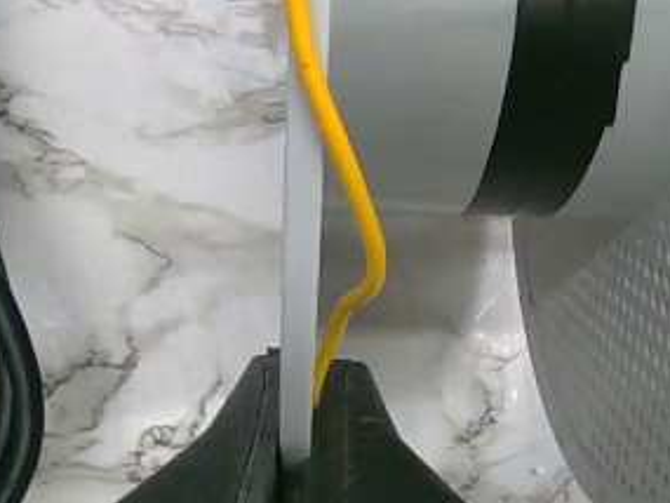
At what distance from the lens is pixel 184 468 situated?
3.81 inches

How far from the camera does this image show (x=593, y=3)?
13.9 centimetres

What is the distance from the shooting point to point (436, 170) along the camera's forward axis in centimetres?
15.8

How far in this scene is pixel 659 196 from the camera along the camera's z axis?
156mm

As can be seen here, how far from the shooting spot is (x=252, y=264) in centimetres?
26.1

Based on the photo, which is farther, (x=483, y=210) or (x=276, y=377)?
(x=483, y=210)

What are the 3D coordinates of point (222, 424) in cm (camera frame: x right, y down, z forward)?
(-1.4, 2.1, 11.1)

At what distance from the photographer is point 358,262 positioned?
26.7 cm

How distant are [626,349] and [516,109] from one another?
0.162 feet

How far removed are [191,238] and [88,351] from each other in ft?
0.14

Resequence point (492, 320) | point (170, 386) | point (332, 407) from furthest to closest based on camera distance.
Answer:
point (492, 320) → point (170, 386) → point (332, 407)

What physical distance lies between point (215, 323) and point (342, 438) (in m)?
0.15

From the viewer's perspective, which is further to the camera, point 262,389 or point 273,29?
point 273,29

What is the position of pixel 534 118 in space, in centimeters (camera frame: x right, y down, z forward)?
(3.2, -2.1, 14.8)

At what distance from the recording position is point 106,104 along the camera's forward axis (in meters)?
0.26

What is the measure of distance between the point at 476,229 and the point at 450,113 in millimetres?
133

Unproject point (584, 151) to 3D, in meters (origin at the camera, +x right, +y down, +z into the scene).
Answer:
(0.041, -0.017, 0.152)

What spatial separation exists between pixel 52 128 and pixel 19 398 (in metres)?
0.09

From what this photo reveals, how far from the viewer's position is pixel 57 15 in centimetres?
26.4

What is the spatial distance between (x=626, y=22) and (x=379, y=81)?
39 mm

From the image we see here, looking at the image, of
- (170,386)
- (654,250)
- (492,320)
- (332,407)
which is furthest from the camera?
(492,320)

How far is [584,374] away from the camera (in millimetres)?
181

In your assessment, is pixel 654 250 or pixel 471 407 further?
pixel 471 407
